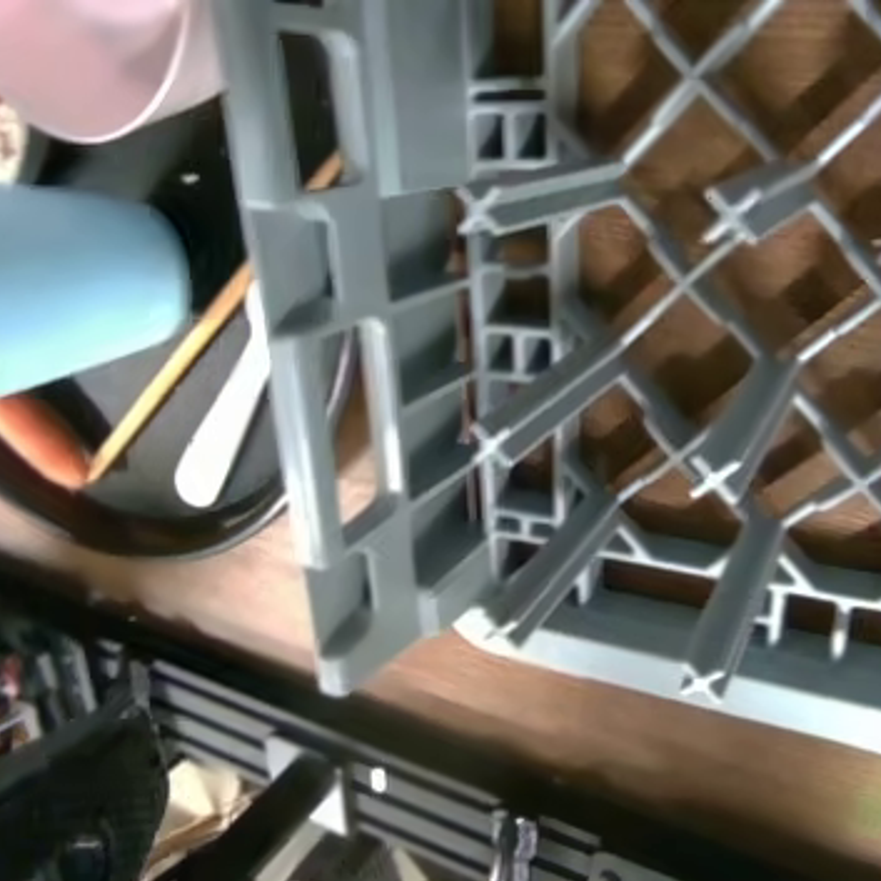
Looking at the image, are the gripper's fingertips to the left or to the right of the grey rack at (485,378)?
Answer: right
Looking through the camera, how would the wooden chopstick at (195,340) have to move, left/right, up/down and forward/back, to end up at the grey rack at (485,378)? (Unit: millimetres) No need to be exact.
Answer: right by 126, then down by 21, then back by 65
